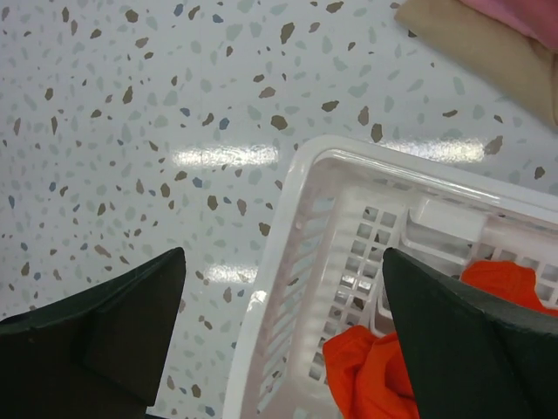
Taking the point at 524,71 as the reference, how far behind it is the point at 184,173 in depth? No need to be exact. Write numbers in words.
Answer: Fourteen centimetres
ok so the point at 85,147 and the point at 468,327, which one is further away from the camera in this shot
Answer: The point at 85,147
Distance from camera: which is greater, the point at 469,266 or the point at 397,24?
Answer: The point at 397,24
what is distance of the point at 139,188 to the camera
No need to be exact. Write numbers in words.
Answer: Forty-seven centimetres
